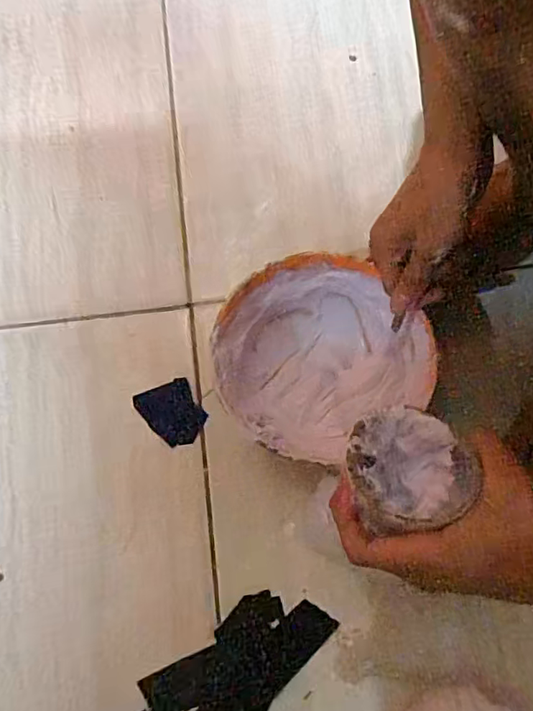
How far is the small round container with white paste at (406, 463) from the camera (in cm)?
37.7
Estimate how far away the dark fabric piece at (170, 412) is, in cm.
50.6
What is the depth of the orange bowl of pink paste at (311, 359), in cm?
47.2
